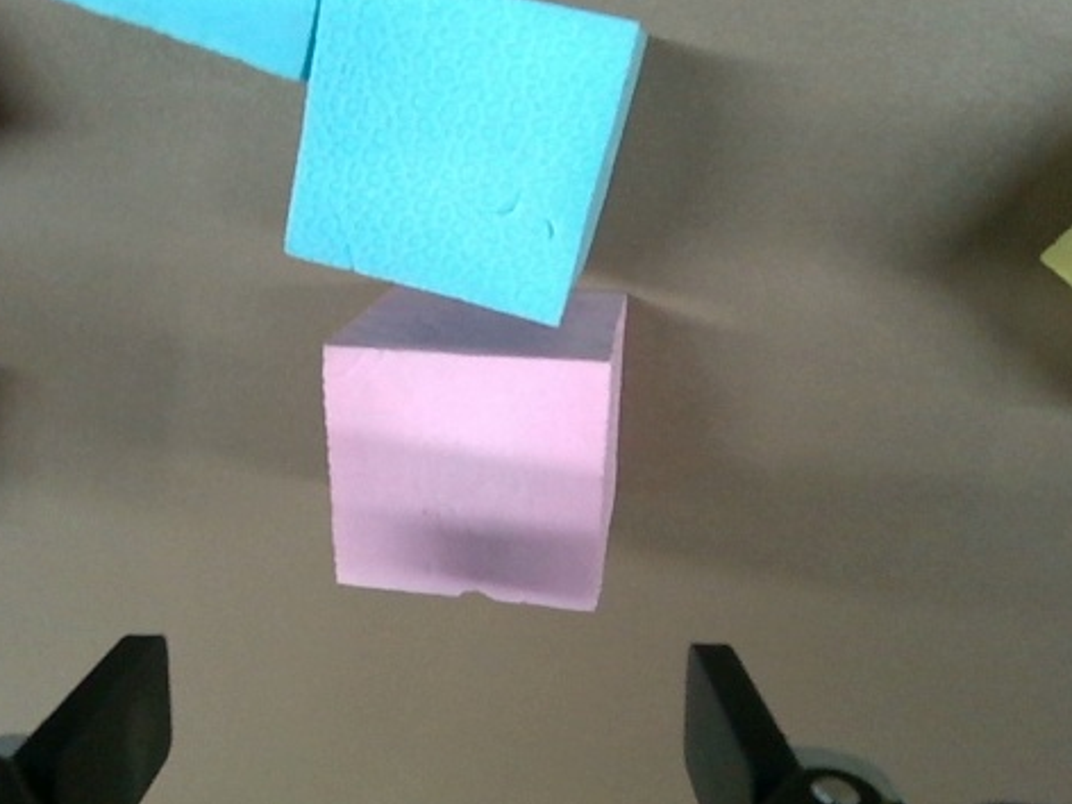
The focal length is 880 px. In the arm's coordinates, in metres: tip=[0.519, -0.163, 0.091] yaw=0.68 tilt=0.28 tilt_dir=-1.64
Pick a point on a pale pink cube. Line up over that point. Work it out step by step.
Pale pink cube: pixel (475, 475)
Spot straight below the gripper: (471, 580)
Error right in the picture ≈ 0.002 m
Error up in the picture ≈ 0.027 m
Picture right, in the arm's axes = (cos(yaw), sin(yaw)) = (cos(0.68), sin(0.68)) = (0.778, 0.629)
Picture up, in the arm's axes = (-sin(yaw), cos(yaw)) = (-0.629, 0.778)
Move = error right · picture right + error up · picture up = 0.002 · (0.778, 0.629) + 0.027 · (-0.629, 0.778) = (-0.015, 0.022) m
Target = tip + move = (0.519, -0.163) + (-0.015, 0.022) = (0.504, -0.141) m
Distance to move = √((-0.015)² + 0.022²) = 0.027 m
Lined up already (within 0.02 m)? 0.027 ≥ 0.02, so no
